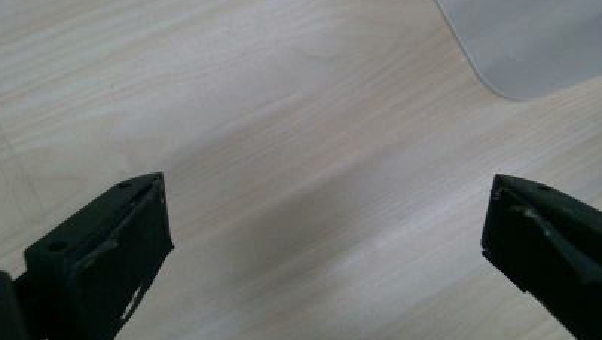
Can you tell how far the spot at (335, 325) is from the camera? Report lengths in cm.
15.8 cm
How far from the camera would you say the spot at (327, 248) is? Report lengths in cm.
16.2 cm
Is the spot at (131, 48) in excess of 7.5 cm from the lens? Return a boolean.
true
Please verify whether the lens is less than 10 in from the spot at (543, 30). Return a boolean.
true
